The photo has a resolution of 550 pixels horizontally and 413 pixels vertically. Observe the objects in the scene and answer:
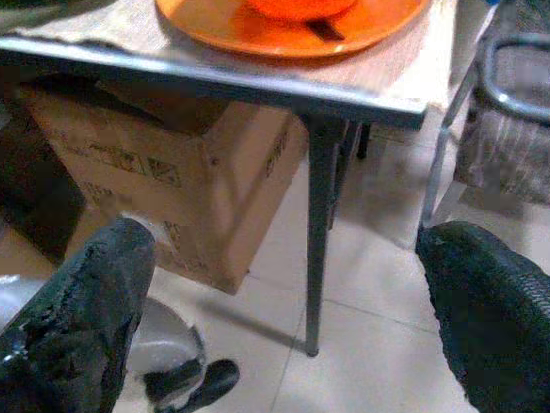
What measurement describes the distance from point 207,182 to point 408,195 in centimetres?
60.3

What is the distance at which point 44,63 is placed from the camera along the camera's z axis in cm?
32.0

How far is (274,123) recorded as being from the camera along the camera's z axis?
0.808m

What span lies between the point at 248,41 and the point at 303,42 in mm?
40

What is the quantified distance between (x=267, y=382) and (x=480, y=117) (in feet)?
2.096

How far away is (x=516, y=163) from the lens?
0.674 metres

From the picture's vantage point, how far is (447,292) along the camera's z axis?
8.9cm

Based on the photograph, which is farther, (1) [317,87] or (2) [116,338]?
(1) [317,87]

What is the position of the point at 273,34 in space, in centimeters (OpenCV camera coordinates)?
(-0.1, -12.3, 29.1)

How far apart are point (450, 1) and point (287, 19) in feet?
0.417

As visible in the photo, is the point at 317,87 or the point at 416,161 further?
the point at 416,161

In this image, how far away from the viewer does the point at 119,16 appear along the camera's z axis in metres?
0.337

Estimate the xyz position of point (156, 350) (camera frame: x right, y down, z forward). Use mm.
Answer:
(-137, 166, 464)

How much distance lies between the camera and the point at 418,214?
1002 millimetres

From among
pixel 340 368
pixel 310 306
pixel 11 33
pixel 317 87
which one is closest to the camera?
pixel 317 87

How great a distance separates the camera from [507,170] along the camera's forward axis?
2.275 ft

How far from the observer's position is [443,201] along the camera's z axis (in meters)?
0.908

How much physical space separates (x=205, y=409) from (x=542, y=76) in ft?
2.792

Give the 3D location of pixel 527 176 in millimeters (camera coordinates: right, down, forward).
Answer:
(415, -49, 684)

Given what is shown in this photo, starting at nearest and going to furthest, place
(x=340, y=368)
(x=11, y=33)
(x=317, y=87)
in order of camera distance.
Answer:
(x=317, y=87)
(x=11, y=33)
(x=340, y=368)

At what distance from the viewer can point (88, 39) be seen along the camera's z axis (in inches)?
12.32

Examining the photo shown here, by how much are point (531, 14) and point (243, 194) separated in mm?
628

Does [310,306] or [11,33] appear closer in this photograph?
[11,33]
